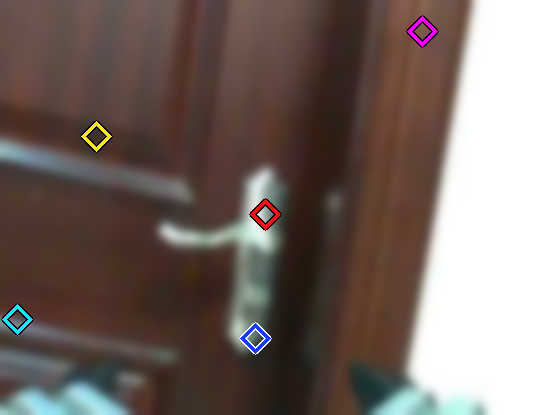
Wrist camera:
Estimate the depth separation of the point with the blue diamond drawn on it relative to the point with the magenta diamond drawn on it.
Around 9.1 cm deeper.
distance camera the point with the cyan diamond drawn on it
Estimated at 45.1 cm.
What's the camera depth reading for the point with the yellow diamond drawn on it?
45.5 cm from the camera.
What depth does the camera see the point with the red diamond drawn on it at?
The point with the red diamond drawn on it sits about 48.1 cm away.
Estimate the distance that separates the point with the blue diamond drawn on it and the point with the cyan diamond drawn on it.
Best guess: 24.0 cm.
